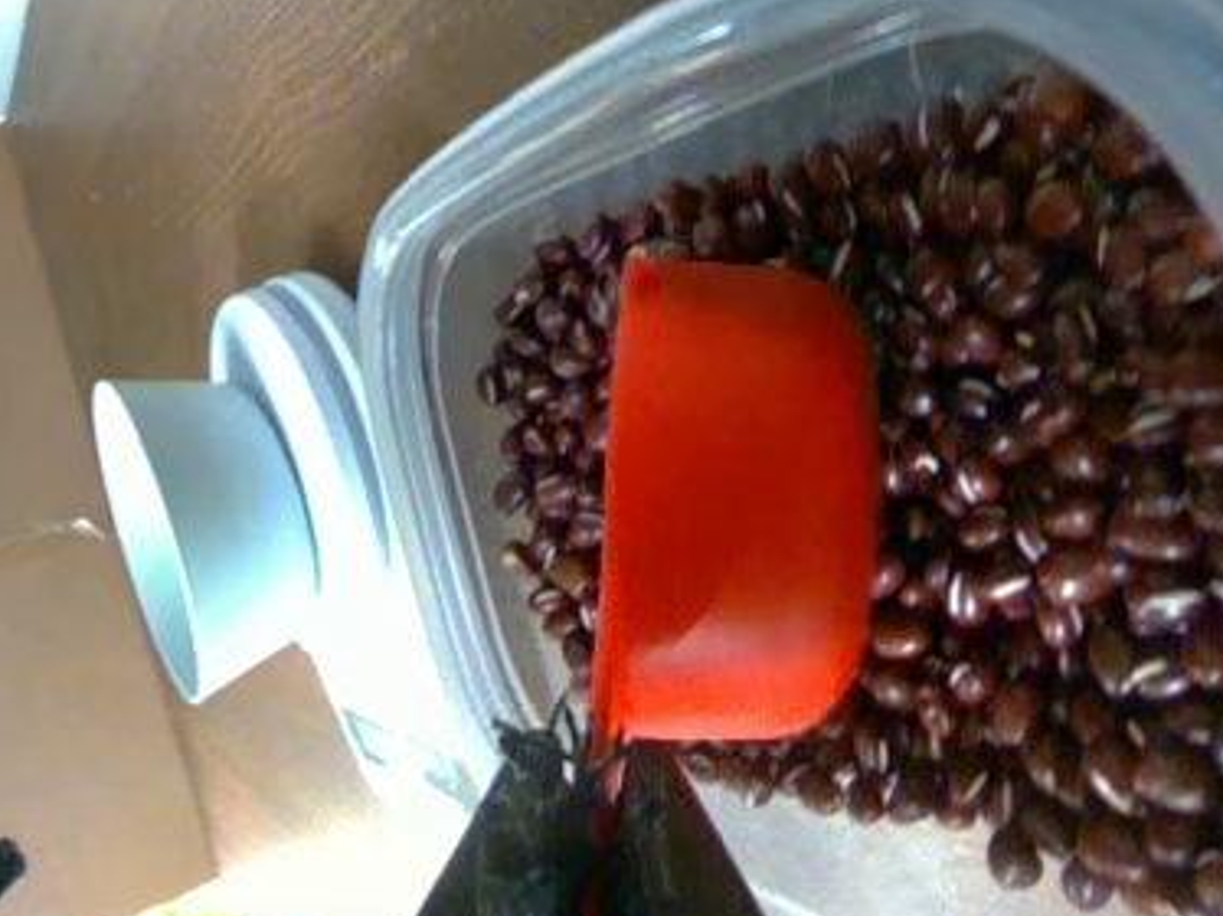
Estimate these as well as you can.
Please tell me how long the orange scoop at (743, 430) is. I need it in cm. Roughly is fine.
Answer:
5 cm.
